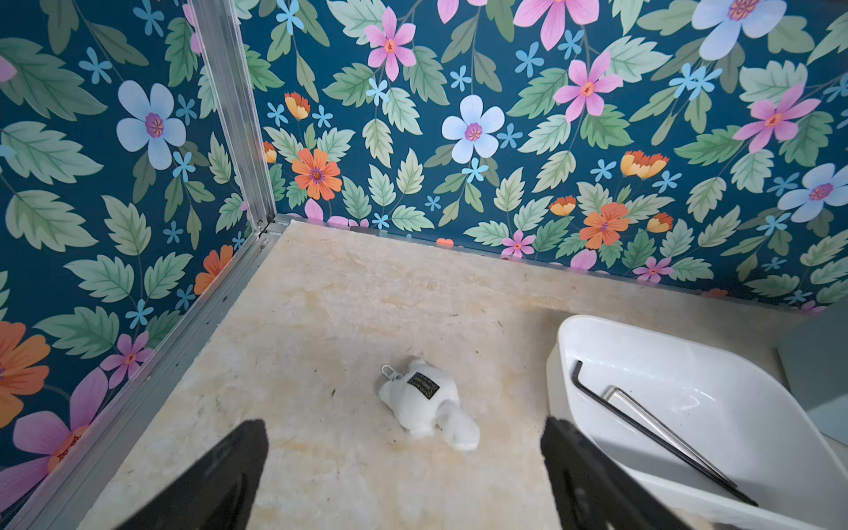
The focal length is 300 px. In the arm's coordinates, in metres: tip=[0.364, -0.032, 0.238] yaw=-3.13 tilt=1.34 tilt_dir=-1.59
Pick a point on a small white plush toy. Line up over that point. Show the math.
Small white plush toy: pixel (419, 394)
Where the gripper would land: below the picture
Gap right in the picture: about 0.028 m
Gap up in the picture: about 0.105 m
Picture right, in the arm's axes = (cos(yaw), sin(yaw)) = (cos(-3.13), sin(-3.13)) = (-1.000, -0.012)
Picture up, in the arm's axes = (-sin(yaw), cos(yaw)) = (0.012, -1.000)
Move = gap right * picture right + gap up * picture up = 0.028 * (-1.000, -0.012) + 0.105 * (0.012, -1.000) = (-0.027, -0.105) m
Target = tip + move = (0.364, -0.032) + (-0.027, -0.105) = (0.337, -0.137) m
Length of the move = sqrt((-0.027)^2 + (-0.105)^2) = 0.108 m
Lined up before moving (within 0.02 m)? 0.108 >= 0.02, so no
